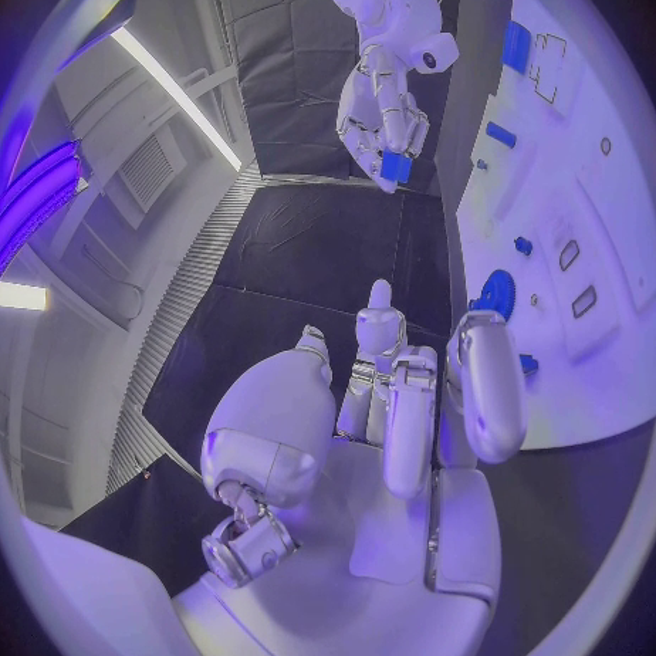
The point at x=227, y=313 — depth? Measure in meters.
=> 0.912 m.
Is the point at x=213, y=183 nearer to the camera than the point at x=412, y=217, or the other way round?
=> The point at x=412, y=217.
please estimate depth for the point at x=243, y=358
Measure in meters.
=> 0.797 m.
Compute the norm of the vector from the point at x=227, y=313 to the point at x=243, y=358. Measure in meters.
=> 0.249 m.
What is the distance between the camera and the point at x=277, y=122? Measure in meters.
=> 0.881 m.
